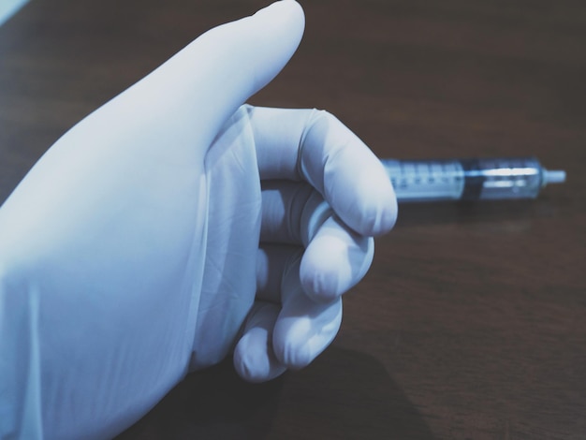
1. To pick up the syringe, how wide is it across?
1.7 cm
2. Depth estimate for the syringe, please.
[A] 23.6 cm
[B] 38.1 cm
[B]
